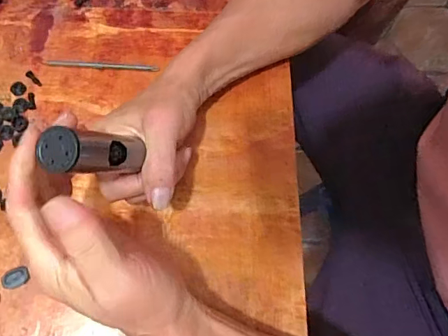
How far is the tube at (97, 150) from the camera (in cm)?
27.0
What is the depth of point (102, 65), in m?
0.436
